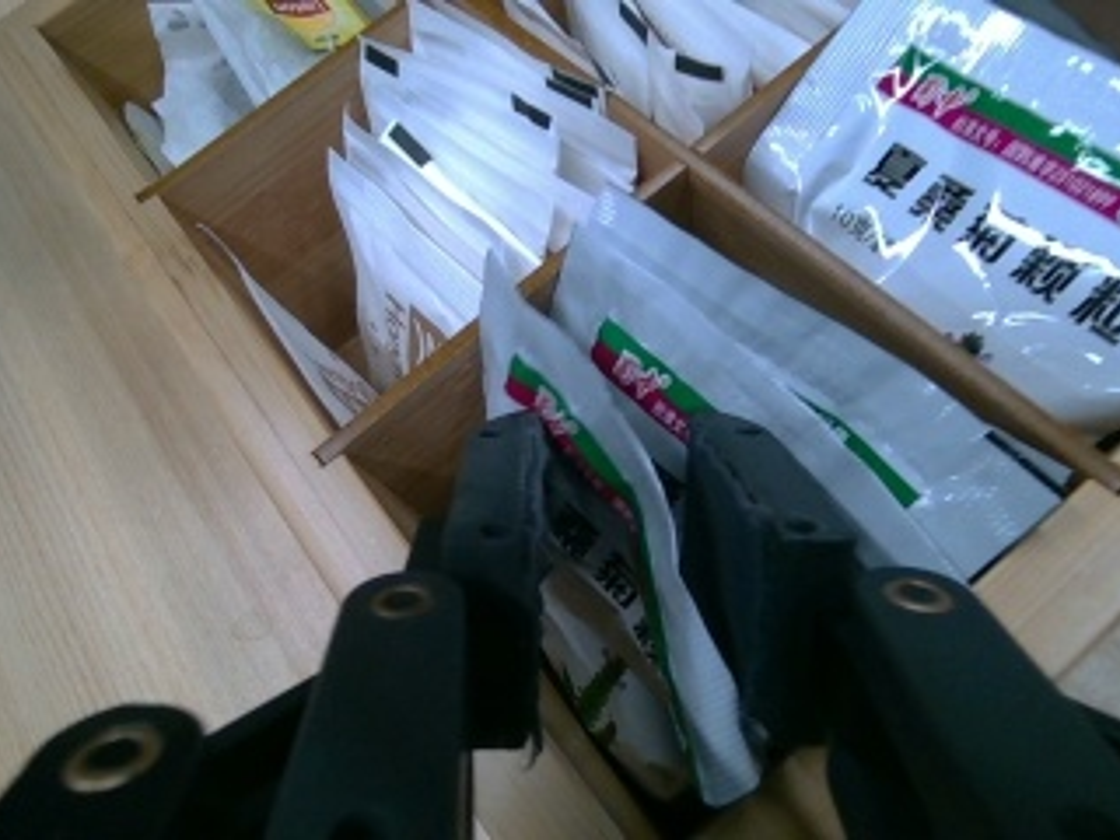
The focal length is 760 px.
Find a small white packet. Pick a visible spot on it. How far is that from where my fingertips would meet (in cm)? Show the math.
Where the fingertips would meet: at (608, 464), depth ≈ 11.2 cm
Small white packet: at (540, 379), depth ≈ 9.5 cm
Forward = object depth − fingertip depth = 9.5 − 11.2 = -1.7 cm
Right of the fingertips ≈ -1.0 cm
Down from the fingertips ≈ -1.1 cm
Straight-line distance = √(forward² + right² + down²) = √((-1.7)² + (-1.0)² + (-1.1)²) = 2.3 cm
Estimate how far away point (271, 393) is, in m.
0.115
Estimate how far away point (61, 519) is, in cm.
20.3
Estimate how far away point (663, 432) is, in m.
0.094
